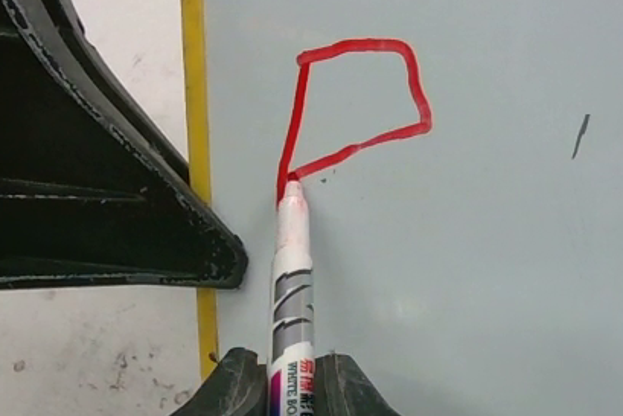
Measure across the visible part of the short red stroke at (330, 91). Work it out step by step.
Real span ~ 2.8 cm
Opposite edges: (311, 49), (357, 151)
Span in the image = sqrt((357 - 311)**2 + (151 - 49)**2) = 112 px
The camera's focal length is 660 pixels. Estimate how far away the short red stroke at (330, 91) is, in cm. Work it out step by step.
Depth = focal length * real span / span in the image = 660 * 2.8 / 112 = 16.5 cm
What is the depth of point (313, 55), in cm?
16.7
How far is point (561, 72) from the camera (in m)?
0.160
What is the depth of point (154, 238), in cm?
18.3
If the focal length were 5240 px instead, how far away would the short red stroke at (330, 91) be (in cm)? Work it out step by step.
Depth = focal length * real span / span in the image = 5240 * 2.8 / 112 = 131.0 cm
